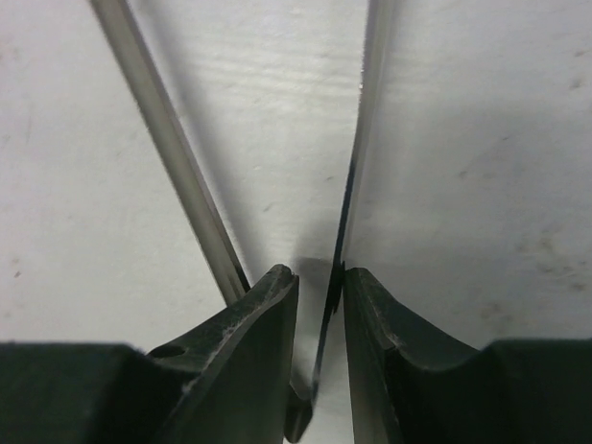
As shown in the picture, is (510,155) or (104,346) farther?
(510,155)

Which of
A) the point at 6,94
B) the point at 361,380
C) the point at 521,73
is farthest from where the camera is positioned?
the point at 6,94

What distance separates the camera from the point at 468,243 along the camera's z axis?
0.143 metres

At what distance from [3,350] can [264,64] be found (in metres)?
0.131

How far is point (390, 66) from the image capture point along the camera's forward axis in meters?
0.138

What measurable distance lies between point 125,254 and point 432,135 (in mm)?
130

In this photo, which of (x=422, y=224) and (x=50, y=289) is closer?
(x=422, y=224)

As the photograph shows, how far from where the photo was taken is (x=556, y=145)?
0.130 meters

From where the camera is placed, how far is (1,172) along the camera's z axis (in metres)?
0.183

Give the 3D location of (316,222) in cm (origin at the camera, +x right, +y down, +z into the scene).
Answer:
(0.8, 0.0, 15.5)

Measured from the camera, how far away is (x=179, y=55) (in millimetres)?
154

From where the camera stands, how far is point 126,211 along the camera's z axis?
17.3 centimetres

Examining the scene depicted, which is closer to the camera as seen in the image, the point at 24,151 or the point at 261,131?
the point at 261,131

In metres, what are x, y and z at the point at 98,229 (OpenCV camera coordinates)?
(-0.081, 0.003, 0.178)

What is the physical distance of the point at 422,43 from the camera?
13.4cm

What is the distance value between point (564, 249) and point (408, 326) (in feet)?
0.278

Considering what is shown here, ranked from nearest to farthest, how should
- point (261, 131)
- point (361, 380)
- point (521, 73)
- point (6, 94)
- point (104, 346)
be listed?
point (104, 346) → point (361, 380) → point (521, 73) → point (261, 131) → point (6, 94)

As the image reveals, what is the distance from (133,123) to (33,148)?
4.8 centimetres

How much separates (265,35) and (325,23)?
2.1cm

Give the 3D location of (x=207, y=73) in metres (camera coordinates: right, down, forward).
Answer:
(-0.032, -0.054, 0.153)

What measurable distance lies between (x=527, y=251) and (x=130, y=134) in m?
0.153

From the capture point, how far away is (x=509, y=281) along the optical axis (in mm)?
142

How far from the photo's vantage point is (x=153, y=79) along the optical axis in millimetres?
159
